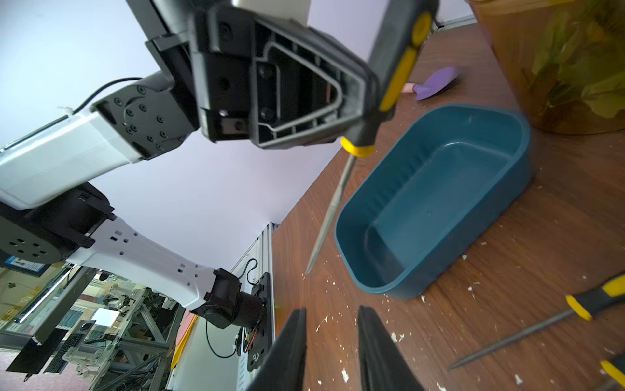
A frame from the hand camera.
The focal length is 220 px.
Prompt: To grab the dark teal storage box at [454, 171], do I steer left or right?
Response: right

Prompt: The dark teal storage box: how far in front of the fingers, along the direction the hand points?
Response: approx. 234 mm

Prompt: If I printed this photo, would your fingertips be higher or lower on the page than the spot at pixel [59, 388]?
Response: higher

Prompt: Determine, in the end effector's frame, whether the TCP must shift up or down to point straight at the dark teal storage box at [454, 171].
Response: down

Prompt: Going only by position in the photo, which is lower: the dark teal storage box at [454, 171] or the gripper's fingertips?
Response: the gripper's fingertips

